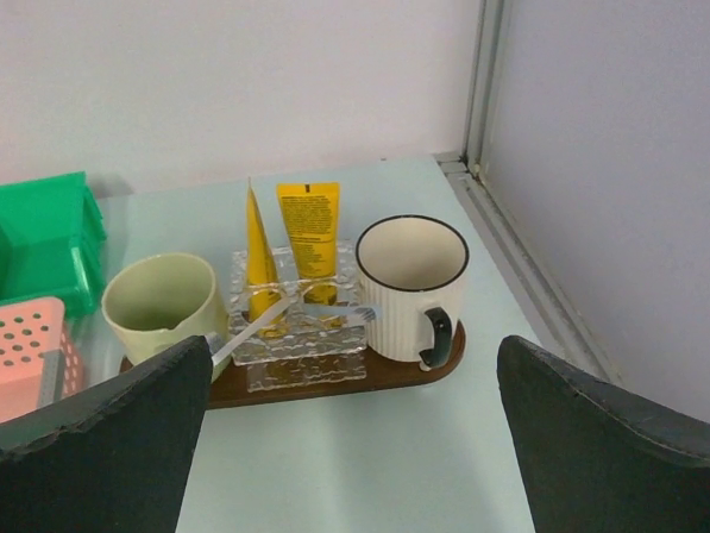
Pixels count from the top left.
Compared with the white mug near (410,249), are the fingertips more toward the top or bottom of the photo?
bottom
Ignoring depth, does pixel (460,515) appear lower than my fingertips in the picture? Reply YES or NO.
YES
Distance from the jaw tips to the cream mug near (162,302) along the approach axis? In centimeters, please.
18.5
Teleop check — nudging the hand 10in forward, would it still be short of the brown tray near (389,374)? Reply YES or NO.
NO
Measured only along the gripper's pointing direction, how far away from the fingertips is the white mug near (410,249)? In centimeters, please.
22.2
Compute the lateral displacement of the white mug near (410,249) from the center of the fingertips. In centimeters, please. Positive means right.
4.9
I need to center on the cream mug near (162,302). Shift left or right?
left
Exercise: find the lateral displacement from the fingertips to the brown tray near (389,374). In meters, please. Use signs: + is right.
0.031
